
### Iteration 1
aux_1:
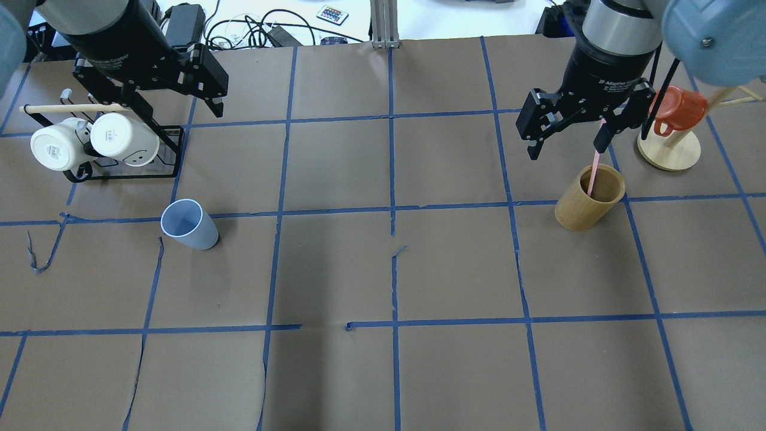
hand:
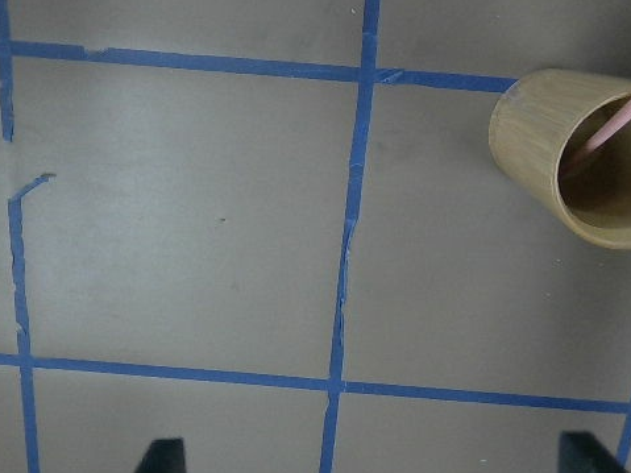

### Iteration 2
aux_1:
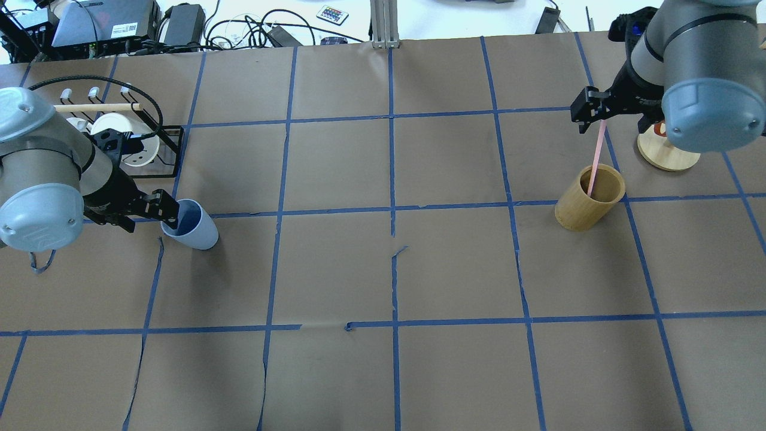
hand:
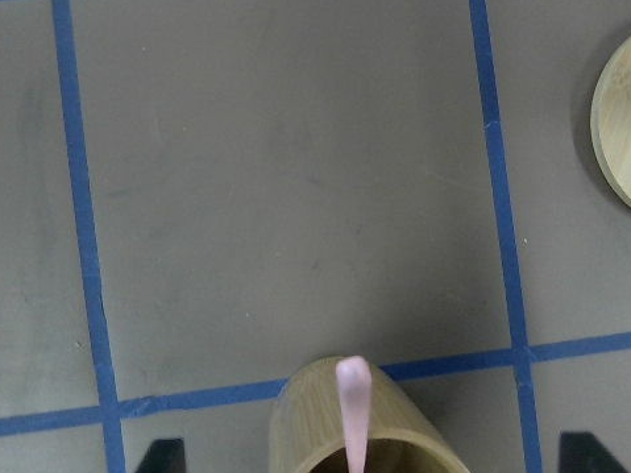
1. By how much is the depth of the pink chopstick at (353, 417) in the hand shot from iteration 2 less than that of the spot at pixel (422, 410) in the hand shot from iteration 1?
12.6 in
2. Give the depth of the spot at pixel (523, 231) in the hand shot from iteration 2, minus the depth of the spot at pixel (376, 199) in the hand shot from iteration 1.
-3.1 in
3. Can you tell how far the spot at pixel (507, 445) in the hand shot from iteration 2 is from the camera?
Approx. 14.1 in
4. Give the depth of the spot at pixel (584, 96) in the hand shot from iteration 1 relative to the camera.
Approx. 11.9 in
